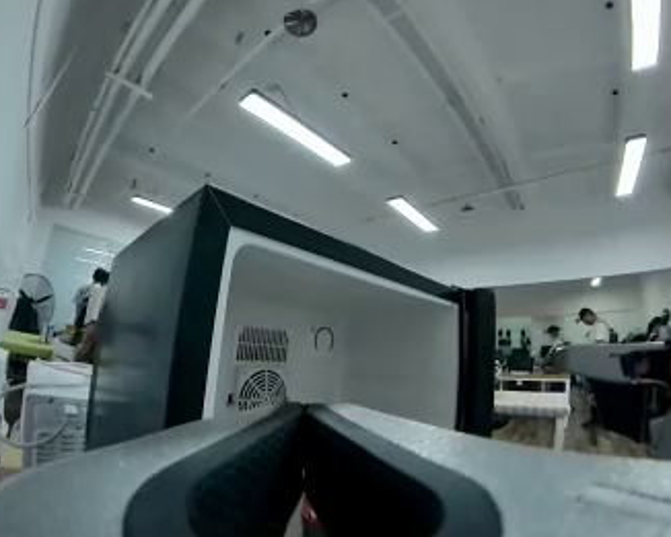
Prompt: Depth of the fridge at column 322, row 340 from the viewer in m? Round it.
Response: 0.5 metres

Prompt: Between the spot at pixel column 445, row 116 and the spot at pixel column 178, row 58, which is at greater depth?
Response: the spot at pixel column 445, row 116

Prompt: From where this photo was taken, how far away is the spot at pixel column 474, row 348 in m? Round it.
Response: 0.4 metres

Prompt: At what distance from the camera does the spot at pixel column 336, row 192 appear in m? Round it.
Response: 5.1 metres

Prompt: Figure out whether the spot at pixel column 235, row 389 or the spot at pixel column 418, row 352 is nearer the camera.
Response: the spot at pixel column 235, row 389

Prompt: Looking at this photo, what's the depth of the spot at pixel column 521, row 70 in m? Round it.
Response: 2.4 metres

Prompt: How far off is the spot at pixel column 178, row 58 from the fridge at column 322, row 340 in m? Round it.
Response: 3.3 metres

